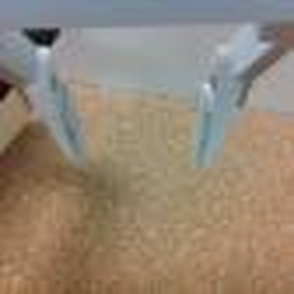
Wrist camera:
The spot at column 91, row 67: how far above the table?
Its height is 2.4 cm.
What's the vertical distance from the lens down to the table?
The camera is at 24.6 cm.
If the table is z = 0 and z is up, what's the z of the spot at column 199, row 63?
It's 4.8 cm up.
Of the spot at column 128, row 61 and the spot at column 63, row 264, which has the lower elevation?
It's the spot at column 63, row 264.
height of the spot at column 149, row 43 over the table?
Its height is 6.4 cm.
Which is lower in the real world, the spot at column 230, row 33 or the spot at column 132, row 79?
The spot at column 132, row 79 is lower.
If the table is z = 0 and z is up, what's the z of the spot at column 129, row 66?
It's 3.3 cm up.
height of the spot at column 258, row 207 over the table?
Its height is 0.0 cm.
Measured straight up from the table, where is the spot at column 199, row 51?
It's 6.2 cm up.
